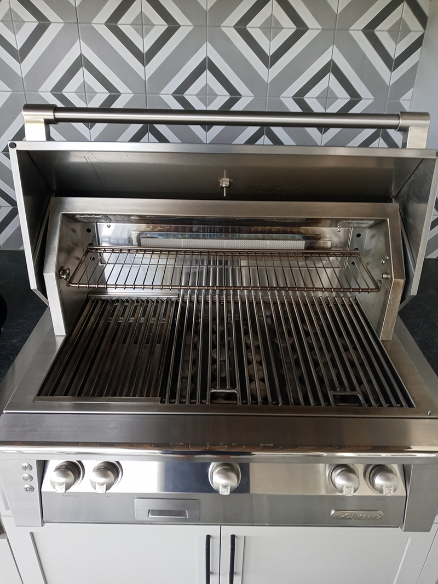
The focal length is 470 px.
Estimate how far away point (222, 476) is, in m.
1.03
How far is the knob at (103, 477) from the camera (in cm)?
105.5
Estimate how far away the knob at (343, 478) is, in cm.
106.2
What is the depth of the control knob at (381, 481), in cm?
106.3
